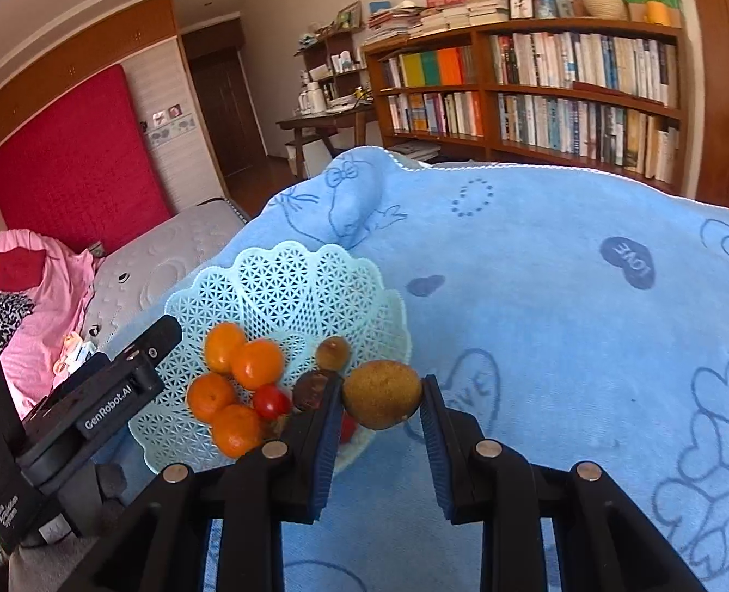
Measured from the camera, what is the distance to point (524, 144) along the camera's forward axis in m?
1.160

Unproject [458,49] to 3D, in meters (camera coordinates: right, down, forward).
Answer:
(0.408, -1.121, 1.171)

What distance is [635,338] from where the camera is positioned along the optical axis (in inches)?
7.77

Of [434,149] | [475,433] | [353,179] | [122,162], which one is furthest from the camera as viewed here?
[122,162]

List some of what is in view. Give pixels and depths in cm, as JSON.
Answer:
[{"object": "blue tablecloth", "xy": [547, 278], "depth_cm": 27.2}, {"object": "lattice basket", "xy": [297, 289], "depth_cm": 29.4}, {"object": "kiwi", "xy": [381, 394], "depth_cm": 11.1}]

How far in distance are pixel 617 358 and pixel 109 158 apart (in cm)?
355.3

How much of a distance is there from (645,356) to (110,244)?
3.563m

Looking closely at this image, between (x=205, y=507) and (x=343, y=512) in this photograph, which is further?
(x=343, y=512)

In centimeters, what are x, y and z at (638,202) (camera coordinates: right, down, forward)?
(34.2, -12.0, 30.5)

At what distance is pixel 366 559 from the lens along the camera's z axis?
14.5 centimetres

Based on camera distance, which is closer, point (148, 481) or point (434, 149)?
point (148, 481)

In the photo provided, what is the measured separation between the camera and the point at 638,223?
28.9 centimetres

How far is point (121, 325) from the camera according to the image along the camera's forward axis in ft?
3.602

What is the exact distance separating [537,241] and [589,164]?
37.39 inches

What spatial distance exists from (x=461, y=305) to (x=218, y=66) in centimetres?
561.7

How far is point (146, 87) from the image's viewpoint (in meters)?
2.334

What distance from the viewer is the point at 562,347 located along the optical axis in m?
0.216

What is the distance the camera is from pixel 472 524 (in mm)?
147
